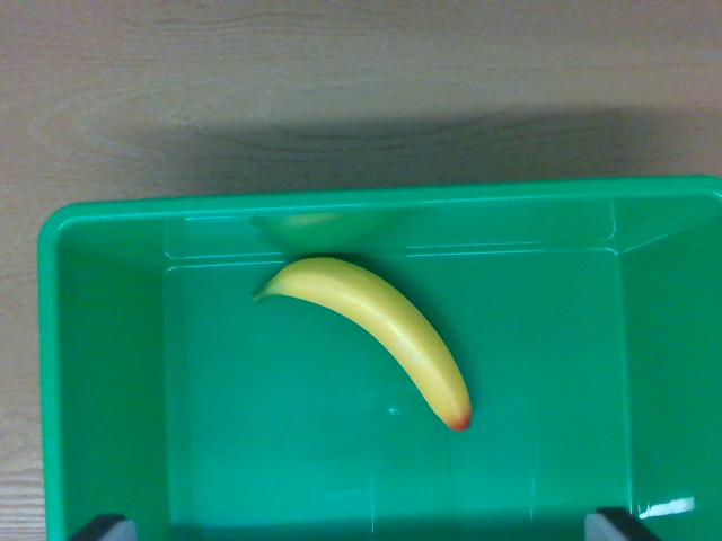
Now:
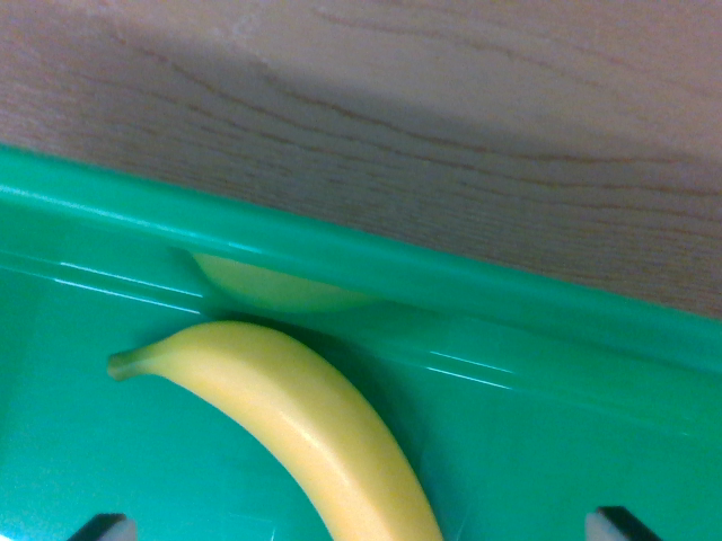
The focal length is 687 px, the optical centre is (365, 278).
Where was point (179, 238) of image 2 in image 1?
[285, 212]
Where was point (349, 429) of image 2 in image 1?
[376, 290]
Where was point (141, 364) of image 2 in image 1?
[268, 290]
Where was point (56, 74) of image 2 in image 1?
[177, 162]
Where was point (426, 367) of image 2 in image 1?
[407, 256]
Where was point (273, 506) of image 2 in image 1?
[351, 346]
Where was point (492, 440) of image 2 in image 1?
[452, 282]
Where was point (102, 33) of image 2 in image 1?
[193, 134]
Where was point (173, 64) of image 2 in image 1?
[234, 139]
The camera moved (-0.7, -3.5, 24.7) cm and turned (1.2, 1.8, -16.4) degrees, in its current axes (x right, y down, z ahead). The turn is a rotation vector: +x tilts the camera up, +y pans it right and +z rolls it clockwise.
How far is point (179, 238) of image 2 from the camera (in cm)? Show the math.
Match in image 1: (285, 212)
Lens distortion: small
Corrected for the turn = (285, 212) rotated by (-1.2, -1.8, 16.4) degrees = (283, 203)
Parallax in x = 283 - 179 = 104 px
Pixels from centre = 283 - 365 = -82 px
Depth = (focal length * move right - pixels from centre * move ahead) / parallax = (687 * (-0.7) - (-82) * 24.7) / 104 = (-480.9 - (-2025.4)) / 104 = 1544.5 / 104 = 14.9 cm
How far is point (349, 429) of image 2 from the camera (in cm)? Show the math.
Match in image 1: (376, 290)
Lens distortion: small
Corrected for the turn = (376, 290) rotated by (-1.2, -1.8, 16.4) degrees = (349, 304)
Parallax in y = 304 - 429 = -125 px
Pixels from centre = 304 - 278 = 26 px
Depth = (focal length * move down - pixels from centre * move ahead) / parallax = (687 * (-3.5) - 26 * 24.7) / (-125) = (-2404.5 - 642.2) / (-125) = -3046.7 / (-125) = 24.4 cm
